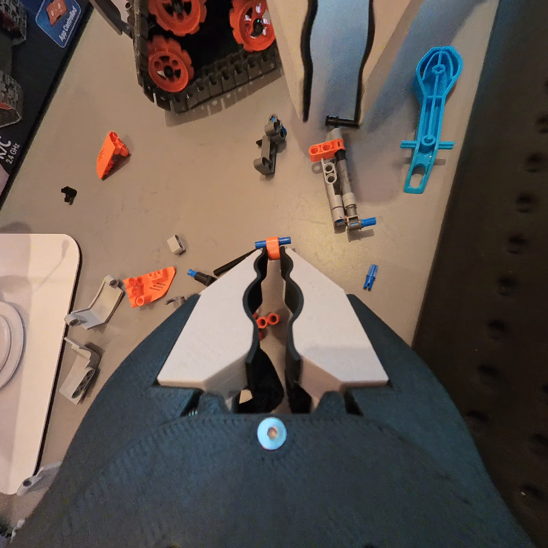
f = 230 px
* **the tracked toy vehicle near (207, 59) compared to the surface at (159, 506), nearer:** surface at (159, 506)
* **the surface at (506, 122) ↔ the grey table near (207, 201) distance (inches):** 7.6
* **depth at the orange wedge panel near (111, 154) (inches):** 8.3
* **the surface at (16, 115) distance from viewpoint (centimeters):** 24.9
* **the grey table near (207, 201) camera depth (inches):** 7.5
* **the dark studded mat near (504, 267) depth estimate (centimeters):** 11.4
